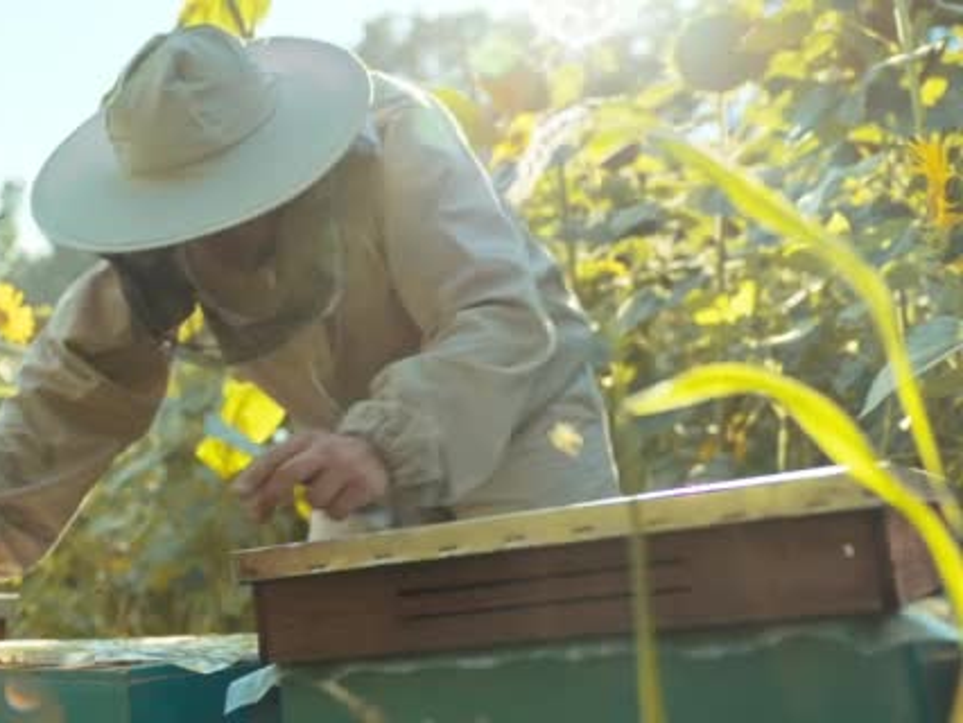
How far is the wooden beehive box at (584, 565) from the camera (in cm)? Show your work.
Opposite edges: (254, 596), (915, 534)
Physical span ≈ 29.5 cm
Span in the image = √((915 − 254)² + (596 − 534)²) = 664 px
Focal length ≈ 1520 px
Distance from the camera = focal length × physical span / span in the image = 1520 × 29.5 / 664 = 67.5 cm
